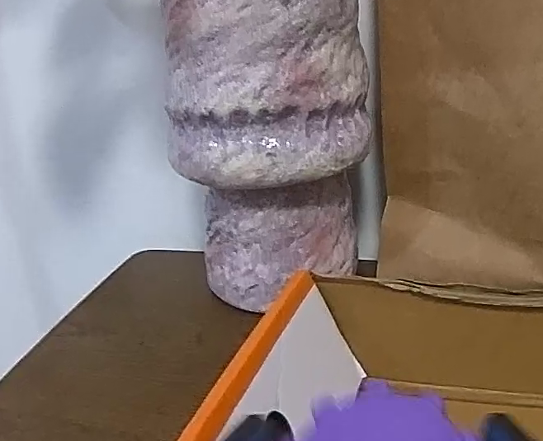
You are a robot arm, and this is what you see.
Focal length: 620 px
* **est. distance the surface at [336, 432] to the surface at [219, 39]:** 0.25 meters
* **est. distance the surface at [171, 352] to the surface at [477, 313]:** 0.20 meters
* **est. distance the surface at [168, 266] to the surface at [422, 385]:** 0.26 meters
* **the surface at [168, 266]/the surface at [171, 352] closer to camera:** the surface at [171, 352]
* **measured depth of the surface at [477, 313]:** 0.28 meters
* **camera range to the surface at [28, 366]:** 0.38 meters
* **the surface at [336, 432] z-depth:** 0.14 meters
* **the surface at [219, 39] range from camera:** 0.34 meters
